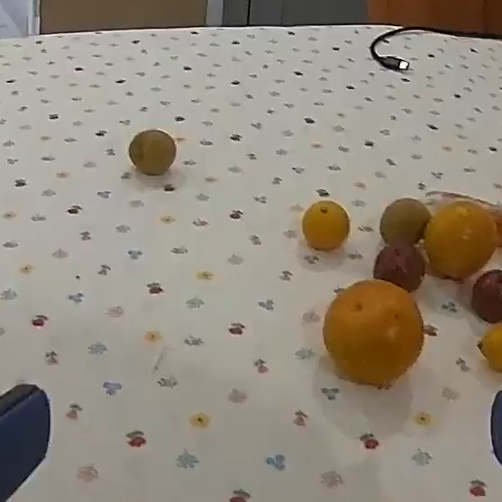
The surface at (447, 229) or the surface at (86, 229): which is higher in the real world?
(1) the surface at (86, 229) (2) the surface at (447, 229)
2

